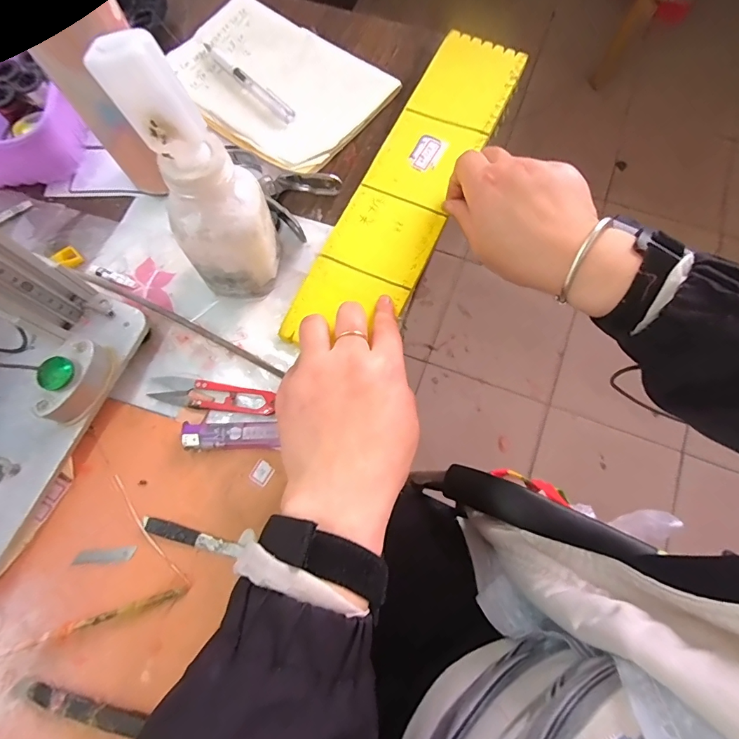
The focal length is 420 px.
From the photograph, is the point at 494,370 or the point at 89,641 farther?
the point at 494,370

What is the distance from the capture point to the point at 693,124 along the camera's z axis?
121.2cm

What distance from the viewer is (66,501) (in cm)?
30.6

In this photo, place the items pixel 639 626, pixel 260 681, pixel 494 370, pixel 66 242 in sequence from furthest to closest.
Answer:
pixel 494 370 > pixel 66 242 > pixel 639 626 > pixel 260 681

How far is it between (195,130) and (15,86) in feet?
1.014

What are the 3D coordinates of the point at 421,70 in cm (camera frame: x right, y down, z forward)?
(5.0, -29.0, 41.2)

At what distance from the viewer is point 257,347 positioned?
337mm

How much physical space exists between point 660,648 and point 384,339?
0.208 metres

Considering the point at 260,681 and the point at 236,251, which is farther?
the point at 236,251

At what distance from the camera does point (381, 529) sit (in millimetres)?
234

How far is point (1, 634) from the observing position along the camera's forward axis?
0.287 meters

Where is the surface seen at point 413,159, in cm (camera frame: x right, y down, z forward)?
(3.8, -18.4, 37.1)

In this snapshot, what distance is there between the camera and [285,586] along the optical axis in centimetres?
19.7

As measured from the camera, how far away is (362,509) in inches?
8.96

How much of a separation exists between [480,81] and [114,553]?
49.4 centimetres

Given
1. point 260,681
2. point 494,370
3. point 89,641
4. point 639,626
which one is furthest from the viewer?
point 494,370

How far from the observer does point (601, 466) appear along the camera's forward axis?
0.954 m

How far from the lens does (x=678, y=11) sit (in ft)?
4.178

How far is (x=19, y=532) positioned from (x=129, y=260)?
22.0cm

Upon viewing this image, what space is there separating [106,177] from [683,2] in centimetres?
174.9

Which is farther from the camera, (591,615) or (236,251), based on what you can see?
(236,251)

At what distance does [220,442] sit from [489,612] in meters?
0.249

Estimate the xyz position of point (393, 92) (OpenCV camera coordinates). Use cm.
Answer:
(2.3, -26.4, 40.3)
